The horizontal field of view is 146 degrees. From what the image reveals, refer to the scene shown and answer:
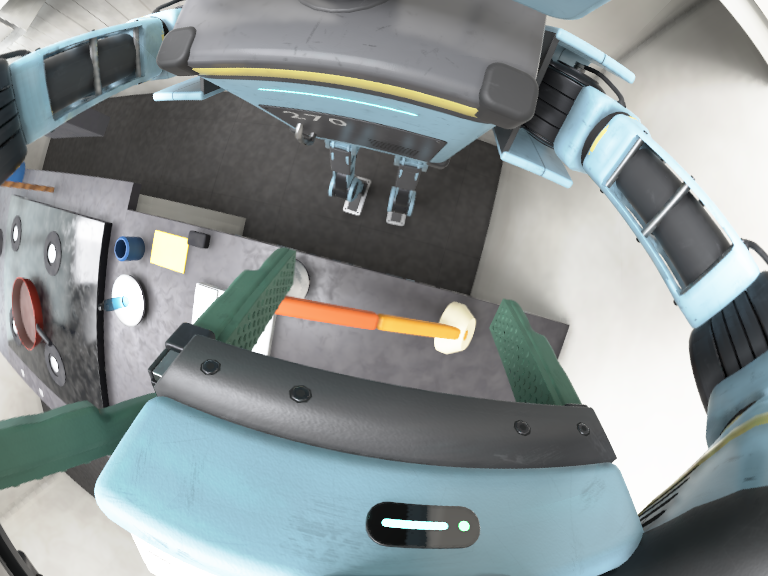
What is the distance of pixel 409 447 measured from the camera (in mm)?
52

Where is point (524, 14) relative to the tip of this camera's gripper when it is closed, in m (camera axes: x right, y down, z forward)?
(0.106, -0.223, 0.001)

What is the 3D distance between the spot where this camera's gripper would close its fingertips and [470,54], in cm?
18.5

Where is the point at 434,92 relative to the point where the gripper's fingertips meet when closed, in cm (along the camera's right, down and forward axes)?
(3.0, -14.7, 3.7)

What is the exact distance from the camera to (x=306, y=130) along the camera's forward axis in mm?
499

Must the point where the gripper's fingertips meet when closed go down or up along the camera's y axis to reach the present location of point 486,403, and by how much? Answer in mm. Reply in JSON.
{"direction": "down", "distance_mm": 26}

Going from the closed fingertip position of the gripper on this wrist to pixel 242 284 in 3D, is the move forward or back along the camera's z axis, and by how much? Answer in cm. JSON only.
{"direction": "back", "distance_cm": 4.6}

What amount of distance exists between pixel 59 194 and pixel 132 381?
0.765 meters

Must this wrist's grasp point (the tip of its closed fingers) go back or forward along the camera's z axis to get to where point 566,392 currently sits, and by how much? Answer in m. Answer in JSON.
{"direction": "back", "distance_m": 0.061}

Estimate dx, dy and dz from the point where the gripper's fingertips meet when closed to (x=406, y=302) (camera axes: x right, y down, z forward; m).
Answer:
(0.042, 0.030, 0.512)

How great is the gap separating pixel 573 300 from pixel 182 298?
3.327ft

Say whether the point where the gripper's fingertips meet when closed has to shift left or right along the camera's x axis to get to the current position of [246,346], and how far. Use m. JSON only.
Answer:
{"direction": "left", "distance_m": 0.056}

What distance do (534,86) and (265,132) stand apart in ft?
5.447

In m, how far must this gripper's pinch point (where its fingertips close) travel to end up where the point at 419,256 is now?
1.407

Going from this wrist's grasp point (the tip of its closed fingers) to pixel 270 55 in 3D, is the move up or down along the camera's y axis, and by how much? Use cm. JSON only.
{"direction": "up", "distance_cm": 18.5}

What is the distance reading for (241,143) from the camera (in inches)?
57.28

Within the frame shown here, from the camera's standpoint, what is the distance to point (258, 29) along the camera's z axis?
0.167m

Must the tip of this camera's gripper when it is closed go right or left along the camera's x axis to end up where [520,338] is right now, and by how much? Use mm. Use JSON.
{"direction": "right", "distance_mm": 52}

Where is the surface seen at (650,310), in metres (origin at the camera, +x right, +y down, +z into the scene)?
(0.503, 0.043, 0.414)

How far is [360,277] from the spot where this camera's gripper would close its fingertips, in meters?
0.509
